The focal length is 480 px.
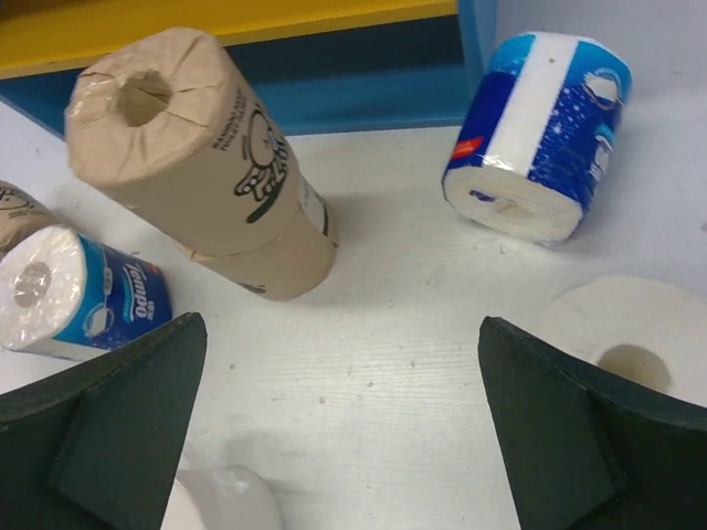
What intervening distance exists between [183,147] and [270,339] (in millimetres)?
232

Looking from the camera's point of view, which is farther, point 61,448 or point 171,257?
point 171,257

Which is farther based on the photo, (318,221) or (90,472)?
(318,221)

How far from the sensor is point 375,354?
1.302 ft

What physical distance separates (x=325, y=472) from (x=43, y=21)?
0.502 m

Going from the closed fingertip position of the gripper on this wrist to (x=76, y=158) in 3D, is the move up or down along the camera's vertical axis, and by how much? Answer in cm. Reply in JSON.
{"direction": "up", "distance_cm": 7.5}

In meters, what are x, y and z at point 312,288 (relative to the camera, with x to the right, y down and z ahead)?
(-0.038, 0.022, 0.434)

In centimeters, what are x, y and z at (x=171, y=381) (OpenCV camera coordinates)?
(-4.6, 3.0, 12.1)

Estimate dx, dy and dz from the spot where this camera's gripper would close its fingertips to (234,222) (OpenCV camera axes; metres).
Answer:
(-0.070, -0.044, 0.149)

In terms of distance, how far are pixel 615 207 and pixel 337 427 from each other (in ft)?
0.922

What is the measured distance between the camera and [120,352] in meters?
0.107

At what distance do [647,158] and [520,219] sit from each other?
0.125 meters

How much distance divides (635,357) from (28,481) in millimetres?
265

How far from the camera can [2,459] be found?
61 millimetres

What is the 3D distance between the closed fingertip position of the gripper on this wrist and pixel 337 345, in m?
0.266

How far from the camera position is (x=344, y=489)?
0.369 m

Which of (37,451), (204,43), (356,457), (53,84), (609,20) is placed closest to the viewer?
(37,451)

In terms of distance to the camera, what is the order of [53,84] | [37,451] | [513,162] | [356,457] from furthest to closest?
[53,84]
[356,457]
[513,162]
[37,451]

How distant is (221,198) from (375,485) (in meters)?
0.242

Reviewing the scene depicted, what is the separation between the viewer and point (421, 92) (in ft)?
1.500

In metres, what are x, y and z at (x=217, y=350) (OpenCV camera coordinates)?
(-0.127, 0.080, 0.446)

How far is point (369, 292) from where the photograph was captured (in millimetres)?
417

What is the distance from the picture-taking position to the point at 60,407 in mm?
75

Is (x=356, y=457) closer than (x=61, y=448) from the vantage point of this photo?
No

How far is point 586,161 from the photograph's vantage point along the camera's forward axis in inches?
11.97

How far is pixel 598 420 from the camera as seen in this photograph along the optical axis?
0.260ft

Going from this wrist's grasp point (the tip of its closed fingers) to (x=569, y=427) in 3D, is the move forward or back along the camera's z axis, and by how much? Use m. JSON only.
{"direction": "back", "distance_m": 0.060}
